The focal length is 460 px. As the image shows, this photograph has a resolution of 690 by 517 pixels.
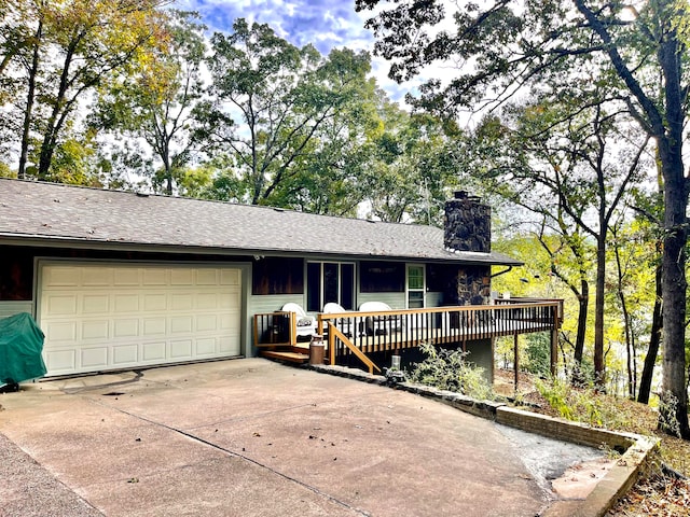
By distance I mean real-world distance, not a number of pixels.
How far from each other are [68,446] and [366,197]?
2131cm

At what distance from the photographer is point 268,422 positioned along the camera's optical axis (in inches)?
207

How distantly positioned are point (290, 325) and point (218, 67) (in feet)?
58.4

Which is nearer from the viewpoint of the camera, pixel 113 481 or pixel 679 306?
pixel 113 481

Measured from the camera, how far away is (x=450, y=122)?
1111 cm

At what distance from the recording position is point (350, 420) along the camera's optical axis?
17.8ft

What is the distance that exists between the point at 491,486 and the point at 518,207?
711 inches

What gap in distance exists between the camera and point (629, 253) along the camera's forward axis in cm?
1683

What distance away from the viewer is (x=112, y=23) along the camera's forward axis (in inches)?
707

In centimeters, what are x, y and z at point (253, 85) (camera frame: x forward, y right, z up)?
(2281, -452, 858)

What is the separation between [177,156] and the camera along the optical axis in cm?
2344

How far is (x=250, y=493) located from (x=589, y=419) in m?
4.37

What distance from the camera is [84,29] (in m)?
17.8

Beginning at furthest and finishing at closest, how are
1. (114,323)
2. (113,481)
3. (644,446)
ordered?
(114,323) → (644,446) → (113,481)

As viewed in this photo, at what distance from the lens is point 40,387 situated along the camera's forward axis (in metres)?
7.09

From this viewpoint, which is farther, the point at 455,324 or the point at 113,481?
the point at 455,324

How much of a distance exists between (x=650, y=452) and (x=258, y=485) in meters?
3.68

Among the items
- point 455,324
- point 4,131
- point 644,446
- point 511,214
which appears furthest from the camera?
point 511,214

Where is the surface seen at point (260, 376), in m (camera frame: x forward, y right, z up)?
(8.02, -1.48, -2.06)

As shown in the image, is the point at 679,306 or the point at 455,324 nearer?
the point at 679,306

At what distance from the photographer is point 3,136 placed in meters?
17.1

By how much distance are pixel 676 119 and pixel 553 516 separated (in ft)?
31.6

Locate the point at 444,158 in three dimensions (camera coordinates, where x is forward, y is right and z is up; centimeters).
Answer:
(1320, 286, 286)
